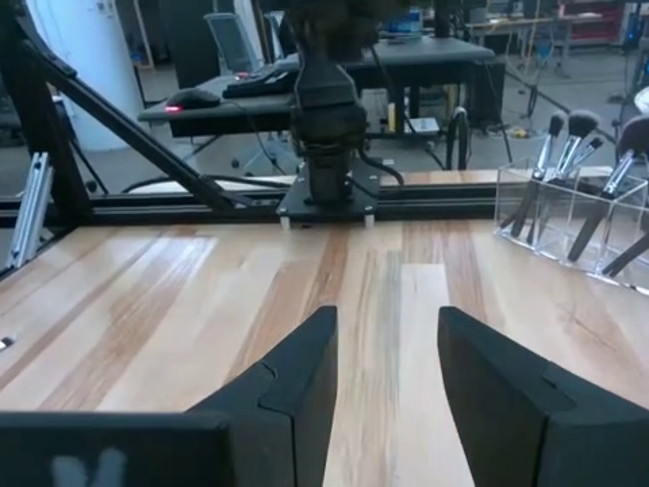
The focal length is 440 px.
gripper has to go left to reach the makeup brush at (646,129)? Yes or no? No
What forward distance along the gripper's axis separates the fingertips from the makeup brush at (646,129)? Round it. 31 centimeters
